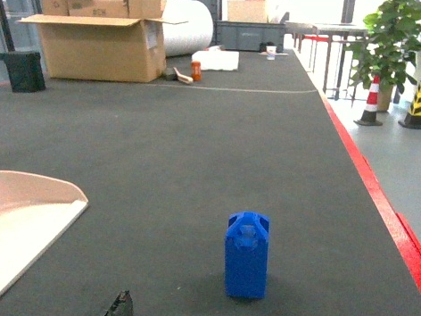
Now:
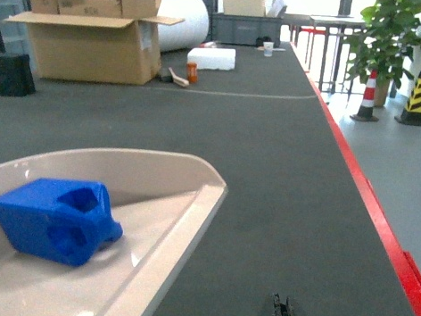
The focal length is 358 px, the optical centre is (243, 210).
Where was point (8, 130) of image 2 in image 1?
[19, 119]
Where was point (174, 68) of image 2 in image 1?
[178, 68]
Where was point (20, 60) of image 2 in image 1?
[31, 57]
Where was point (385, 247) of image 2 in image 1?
[378, 209]
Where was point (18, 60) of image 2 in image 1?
[29, 56]
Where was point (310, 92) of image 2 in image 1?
[312, 87]
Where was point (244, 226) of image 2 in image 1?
[243, 193]
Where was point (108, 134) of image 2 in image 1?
[114, 121]
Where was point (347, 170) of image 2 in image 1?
[344, 149]
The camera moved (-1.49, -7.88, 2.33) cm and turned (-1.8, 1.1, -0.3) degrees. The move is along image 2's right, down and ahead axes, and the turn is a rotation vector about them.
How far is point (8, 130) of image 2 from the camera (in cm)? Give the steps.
Same point in image 1: (19, 119)
Lens distortion: small
Corrected for the turn = (19, 119) rotated by (1.8, -1.1, 0.3) degrees = (8, 104)
Disparity in y = 104 - 130 = -26 px
Pixels from centre = 104 - 210 = -106 px
Depth = (focal length * move down - pixels from centre * move ahead) / disparity = (358 * (-7.88) - (-106) * 2.33) / (-26) = (-2821.04 - (-246.98)) / (-26) = -2574.06 / (-26) = 99.0 cm
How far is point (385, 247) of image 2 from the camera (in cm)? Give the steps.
Same point in image 1: (378, 209)
Lens distortion: small
Corrected for the turn = (378, 209) rotated by (1.8, -1.1, 0.3) degrees = (370, 198)
Disparity in y = 198 - 247 = -49 px
Pixels from centre = 198 - 210 = -12 px
Depth = (focal length * move down - pixels from centre * move ahead) / disparity = (358 * (-7.88) - (-12) * 2.33) / (-49) = (-2821.04 - (-27.96)) / (-49) = -2793.08 / (-49) = 57.0 cm
